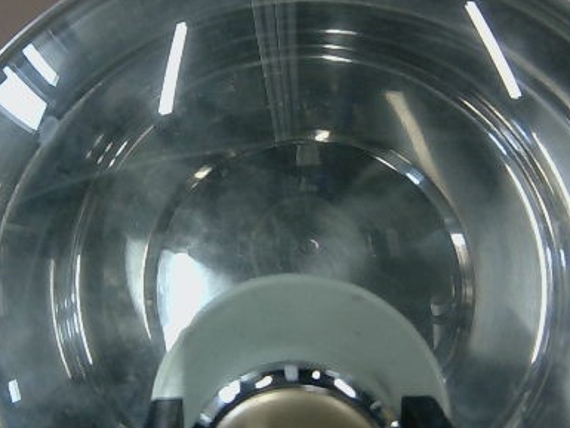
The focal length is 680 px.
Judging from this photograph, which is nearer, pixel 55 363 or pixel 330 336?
pixel 330 336

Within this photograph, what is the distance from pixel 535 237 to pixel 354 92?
84 mm

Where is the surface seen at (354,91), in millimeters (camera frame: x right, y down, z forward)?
(25, -44, 247)

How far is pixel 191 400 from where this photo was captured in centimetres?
14.9

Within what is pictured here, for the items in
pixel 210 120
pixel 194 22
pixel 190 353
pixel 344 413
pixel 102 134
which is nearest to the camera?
pixel 344 413

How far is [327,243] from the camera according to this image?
27.8 centimetres

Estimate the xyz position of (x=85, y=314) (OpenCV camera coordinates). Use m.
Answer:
(-0.075, 0.038, 0.255)

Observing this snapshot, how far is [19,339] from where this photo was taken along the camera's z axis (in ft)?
0.75

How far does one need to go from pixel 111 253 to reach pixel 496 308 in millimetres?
150

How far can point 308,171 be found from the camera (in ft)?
0.90

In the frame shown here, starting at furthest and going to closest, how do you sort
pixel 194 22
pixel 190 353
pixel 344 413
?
pixel 194 22
pixel 190 353
pixel 344 413

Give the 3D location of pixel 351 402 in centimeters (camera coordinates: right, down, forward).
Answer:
(1.2, 3.6, 13.3)

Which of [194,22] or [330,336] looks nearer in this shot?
[330,336]

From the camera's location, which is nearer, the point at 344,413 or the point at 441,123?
the point at 344,413

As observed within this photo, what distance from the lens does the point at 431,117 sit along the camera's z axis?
24.8 centimetres

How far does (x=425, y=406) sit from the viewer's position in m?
0.15

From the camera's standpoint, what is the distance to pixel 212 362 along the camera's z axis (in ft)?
0.49

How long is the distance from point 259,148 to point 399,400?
0.475ft

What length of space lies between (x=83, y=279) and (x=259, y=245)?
0.07 m

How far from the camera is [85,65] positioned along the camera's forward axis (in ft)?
0.66

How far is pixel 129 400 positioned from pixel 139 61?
130mm

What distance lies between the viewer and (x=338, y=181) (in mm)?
275

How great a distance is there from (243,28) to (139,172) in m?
0.07
